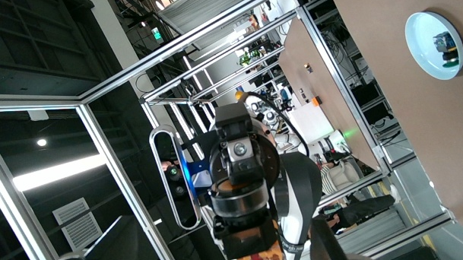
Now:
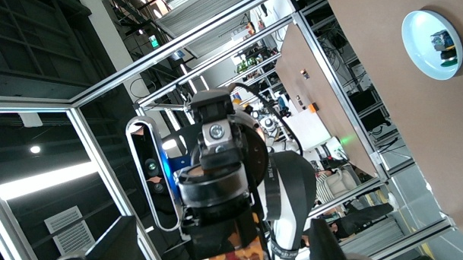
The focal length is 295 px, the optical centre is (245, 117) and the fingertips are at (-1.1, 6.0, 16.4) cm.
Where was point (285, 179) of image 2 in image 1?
[293, 179]
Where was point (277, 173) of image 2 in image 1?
[285, 174]
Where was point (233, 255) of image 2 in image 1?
[257, 256]
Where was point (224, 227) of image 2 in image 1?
[250, 234]
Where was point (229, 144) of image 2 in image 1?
[252, 160]
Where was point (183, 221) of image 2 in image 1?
[214, 228]
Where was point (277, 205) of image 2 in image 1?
[285, 203]
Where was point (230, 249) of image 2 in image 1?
[255, 252]
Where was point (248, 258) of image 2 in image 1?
[269, 258]
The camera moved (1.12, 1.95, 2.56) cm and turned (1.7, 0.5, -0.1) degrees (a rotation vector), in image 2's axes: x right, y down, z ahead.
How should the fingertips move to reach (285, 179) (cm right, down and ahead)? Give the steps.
Match in image 1: (293, 179)
Lens distortion: small
Corrected for the turn = (293, 179) rotated by (-1.7, -0.5, 0.1) degrees = (291, 188)
Parallax in y = 188 - 179 = 9 px, too small to triangulate
Depth ≈ 40.0 cm
Right of the camera = (x - centre x) * depth / focal length = (285 - 245) * 40.0 / 295 = 5.4 cm
Down from the camera = (y - centre y) * depth / focal length = (179 - 117) * 40.0 / 295 = 8.4 cm
From the fingertips = (right, down, depth) - fingertips = (5.4, 8.4, 40.0) - (-1.1, 6.0, 16.4) = (6.5, 2.4, 23.6) cm
Between the fingers? no
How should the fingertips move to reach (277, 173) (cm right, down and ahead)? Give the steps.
Match in image 1: (285, 174)
Lens distortion: small
Corrected for the turn = (285, 174) rotated by (-1.7, -0.5, 0.1) degrees = (283, 183)
Parallax in y = 183 - 173 = 10 px
Pixels from centre = 183 - 117 = 66 px
Depth = (focal length * move down - pixels from centre * move ahead) / parallax = (295 * 1.95 - 66 * 2.56) / 10 = (575.25 - 168.96) / 10 = 406.29 / 10 = 40.6 cm
Right of the camera = (x - centre x) * depth / focal length = (277 - 245) * 40.6 / 295 = 4.4 cm
Down from the camera = (y - centre y) * depth / focal length = (173 - 117) * 40.6 / 295 = 7.7 cm
From the fingertips = (right, down, depth) - fingertips = (4.4, 7.7, 40.6) - (-1.1, 6.0, 16.4) = (5.5, 1.7, 24.2) cm
Between the fingers? no
